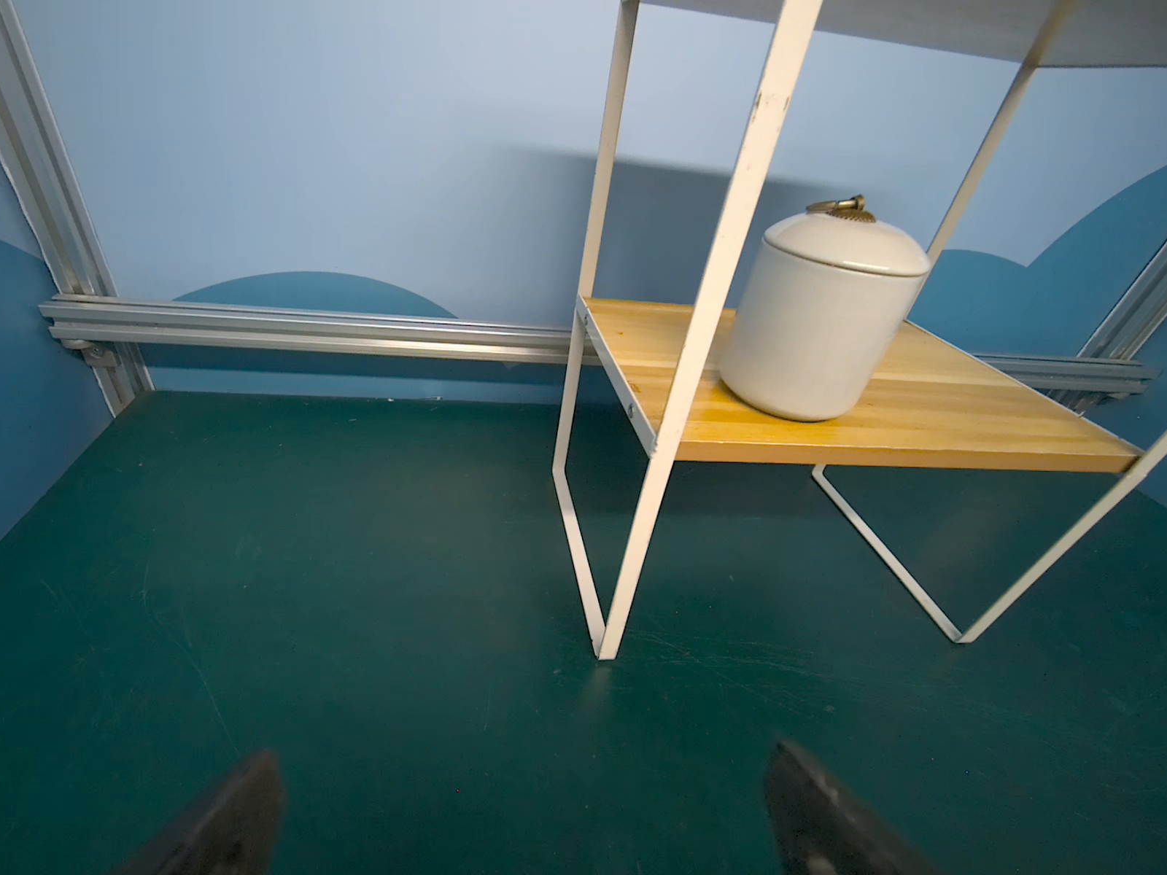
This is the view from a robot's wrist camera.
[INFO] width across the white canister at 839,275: 7 centimetres
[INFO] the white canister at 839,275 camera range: 22 centimetres
